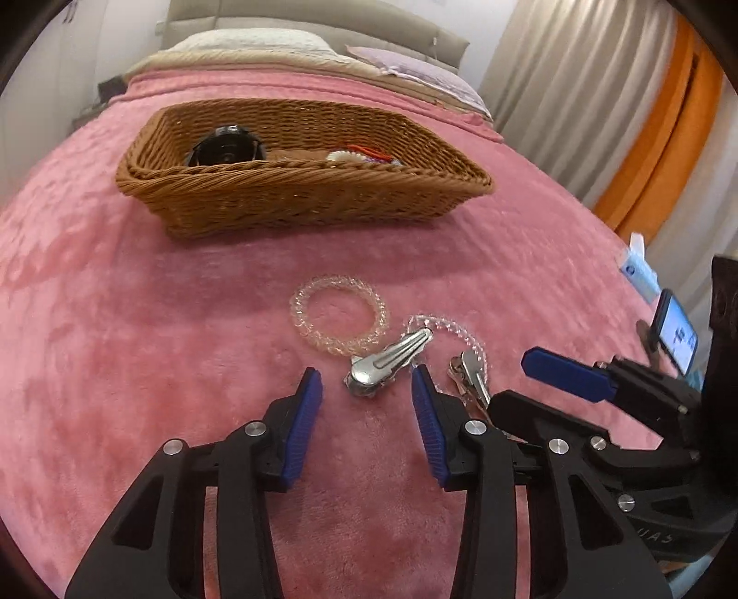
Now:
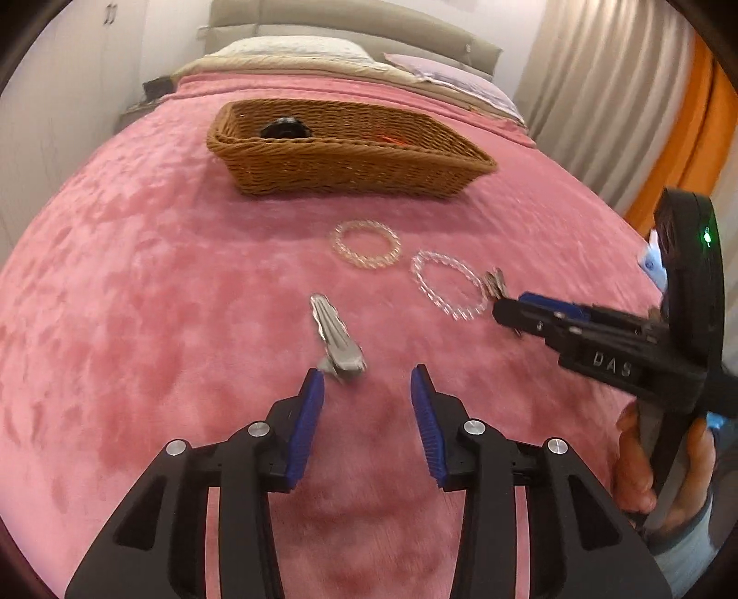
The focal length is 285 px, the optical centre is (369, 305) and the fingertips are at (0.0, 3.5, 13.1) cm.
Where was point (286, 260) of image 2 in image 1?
[232, 356]
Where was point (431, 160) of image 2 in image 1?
[419, 183]
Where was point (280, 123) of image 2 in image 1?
[219, 135]
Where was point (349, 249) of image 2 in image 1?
[318, 329]
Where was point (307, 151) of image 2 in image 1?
[249, 184]
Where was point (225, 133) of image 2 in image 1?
[142, 160]
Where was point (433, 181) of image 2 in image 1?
[417, 205]
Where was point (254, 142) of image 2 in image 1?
[176, 175]
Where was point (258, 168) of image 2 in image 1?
[186, 209]
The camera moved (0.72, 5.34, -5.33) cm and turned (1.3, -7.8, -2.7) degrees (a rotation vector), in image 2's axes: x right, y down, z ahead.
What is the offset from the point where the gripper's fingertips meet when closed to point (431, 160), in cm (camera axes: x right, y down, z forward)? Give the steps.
In image 1: (419, 183)
Lens distortion: too large to triangulate
Estimated depth ≈ 22.2 cm
Right of the camera ≈ 5.5 cm
Down from the camera ≈ -12.7 cm
Offset = (right, down, depth) - fingertips = (5.5, -12.7, 22.2) - (0.0, 3.5, 13.1) = (5.5, -16.2, 9.1) cm
Between the fingers? no
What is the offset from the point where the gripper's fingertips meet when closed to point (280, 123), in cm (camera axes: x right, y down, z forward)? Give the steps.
In image 1: (219, 135)
Lens distortion: too large to triangulate
Estimated depth ≈ 22.1 cm
Right of the camera ≈ -8.5 cm
Down from the camera ≈ -17.3 cm
Offset = (right, down, depth) - fingertips = (-8.5, -17.3, 22.1) - (0.0, 3.5, 13.1) = (-8.5, -20.8, 9.0) cm
Between the fingers? no
